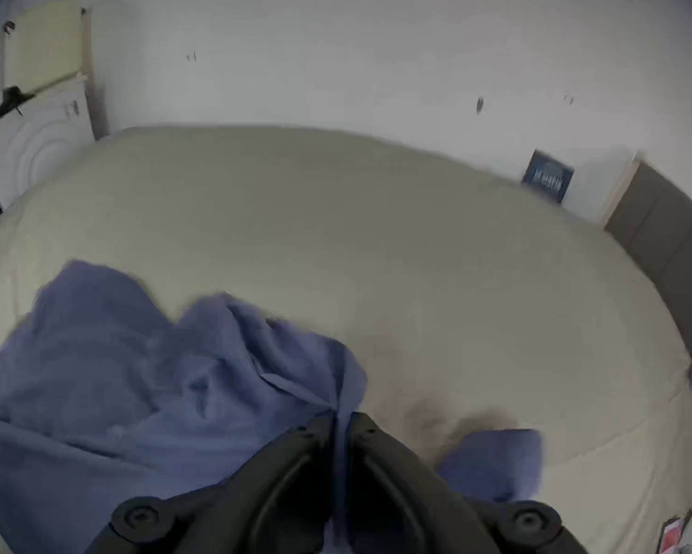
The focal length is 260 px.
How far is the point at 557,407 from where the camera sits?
0.189 meters

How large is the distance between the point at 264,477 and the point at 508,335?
0.280 meters

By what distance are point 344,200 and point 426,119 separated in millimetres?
520

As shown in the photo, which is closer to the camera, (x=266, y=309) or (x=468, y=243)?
(x=266, y=309)

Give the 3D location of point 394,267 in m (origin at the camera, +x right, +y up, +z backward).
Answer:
(0.056, 0.011, -0.301)

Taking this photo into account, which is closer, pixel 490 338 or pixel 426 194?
pixel 490 338

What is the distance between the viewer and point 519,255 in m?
0.369

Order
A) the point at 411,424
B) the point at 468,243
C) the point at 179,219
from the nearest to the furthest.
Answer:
the point at 411,424, the point at 179,219, the point at 468,243

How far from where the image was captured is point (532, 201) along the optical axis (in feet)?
2.008

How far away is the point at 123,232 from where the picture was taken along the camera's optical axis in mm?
294

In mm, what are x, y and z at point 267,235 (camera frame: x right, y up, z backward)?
(-97, 53, -315)

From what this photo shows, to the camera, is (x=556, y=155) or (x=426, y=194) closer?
(x=426, y=194)

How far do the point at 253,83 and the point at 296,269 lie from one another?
2.630 feet

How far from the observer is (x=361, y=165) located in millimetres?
531

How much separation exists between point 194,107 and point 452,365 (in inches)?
44.50

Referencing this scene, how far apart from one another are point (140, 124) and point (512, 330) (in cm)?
144.9

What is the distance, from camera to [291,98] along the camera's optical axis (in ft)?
2.349

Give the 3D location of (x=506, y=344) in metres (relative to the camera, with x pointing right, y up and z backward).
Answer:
(0.171, -0.068, -0.241)

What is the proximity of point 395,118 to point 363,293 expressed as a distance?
0.681 metres

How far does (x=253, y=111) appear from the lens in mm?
757

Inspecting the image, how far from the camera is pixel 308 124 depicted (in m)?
0.764

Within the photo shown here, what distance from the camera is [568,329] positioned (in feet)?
0.872

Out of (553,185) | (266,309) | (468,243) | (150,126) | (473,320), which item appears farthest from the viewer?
(150,126)
